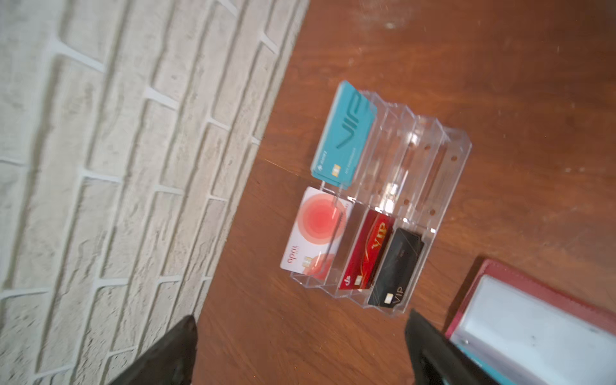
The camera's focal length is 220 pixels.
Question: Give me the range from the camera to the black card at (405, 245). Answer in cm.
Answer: 23.4 cm

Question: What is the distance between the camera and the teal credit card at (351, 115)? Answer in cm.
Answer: 22.1 cm

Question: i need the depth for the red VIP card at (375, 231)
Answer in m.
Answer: 0.234 m

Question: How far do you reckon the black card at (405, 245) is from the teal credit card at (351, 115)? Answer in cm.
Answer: 14.1 cm

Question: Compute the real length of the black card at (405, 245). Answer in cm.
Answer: 8.4 cm

